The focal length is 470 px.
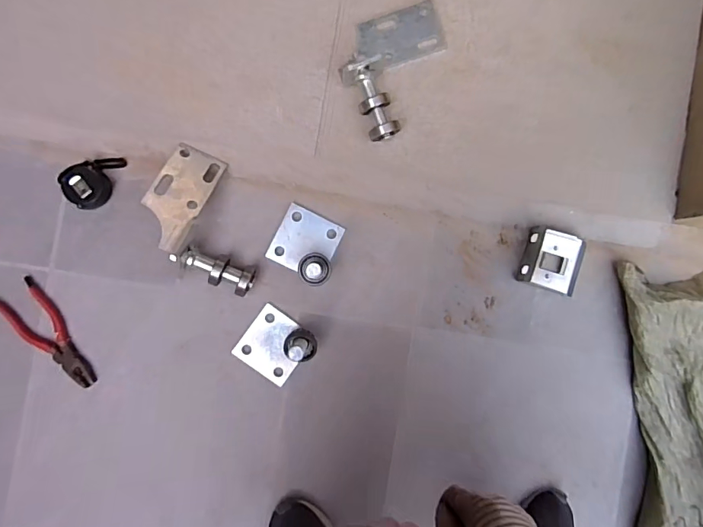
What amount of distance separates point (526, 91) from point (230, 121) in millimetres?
477

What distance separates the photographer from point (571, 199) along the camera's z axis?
0.765 m

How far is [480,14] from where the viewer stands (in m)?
0.746

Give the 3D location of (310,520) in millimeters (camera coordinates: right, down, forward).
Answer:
(-64, 406, 750)

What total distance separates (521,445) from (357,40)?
0.708 metres

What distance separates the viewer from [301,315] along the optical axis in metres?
0.780

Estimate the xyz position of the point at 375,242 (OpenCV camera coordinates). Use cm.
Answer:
(4.1, -3.5, 78.0)

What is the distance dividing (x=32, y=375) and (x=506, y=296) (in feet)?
2.484

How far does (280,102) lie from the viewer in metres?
0.748

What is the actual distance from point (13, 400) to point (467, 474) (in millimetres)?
716

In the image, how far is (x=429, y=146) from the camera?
2.486 ft

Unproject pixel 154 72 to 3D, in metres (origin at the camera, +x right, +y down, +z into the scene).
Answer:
(-0.297, -0.289, 0.730)

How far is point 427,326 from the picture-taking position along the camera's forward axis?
78.8cm

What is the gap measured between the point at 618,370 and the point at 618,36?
1.817 feet

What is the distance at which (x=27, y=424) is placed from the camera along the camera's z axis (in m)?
0.741

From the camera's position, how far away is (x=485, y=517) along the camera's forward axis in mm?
476

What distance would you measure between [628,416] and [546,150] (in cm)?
47.2

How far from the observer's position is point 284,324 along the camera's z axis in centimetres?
76.8
